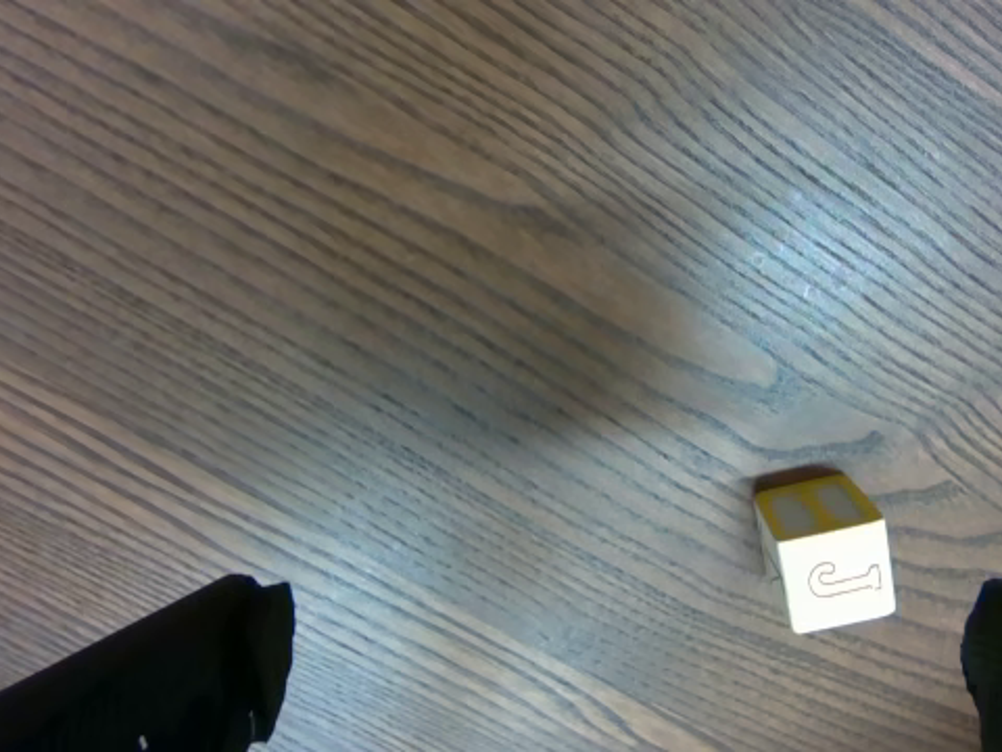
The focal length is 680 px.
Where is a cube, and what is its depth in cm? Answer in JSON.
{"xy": [821, 523], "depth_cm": 18.5}
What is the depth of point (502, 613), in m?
0.220
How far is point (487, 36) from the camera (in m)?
0.172
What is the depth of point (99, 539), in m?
0.210
